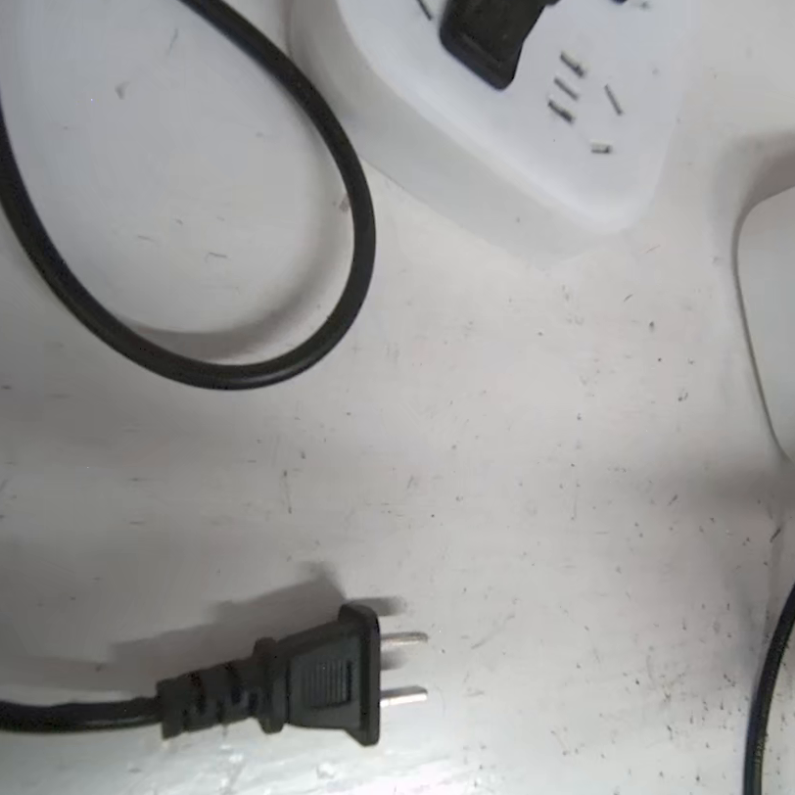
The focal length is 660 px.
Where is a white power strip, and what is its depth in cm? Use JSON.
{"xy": [533, 162], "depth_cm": 15.3}
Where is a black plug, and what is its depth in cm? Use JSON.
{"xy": [304, 679], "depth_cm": 14.0}
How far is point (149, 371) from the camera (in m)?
0.138
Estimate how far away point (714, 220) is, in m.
0.229
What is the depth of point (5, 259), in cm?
12.6
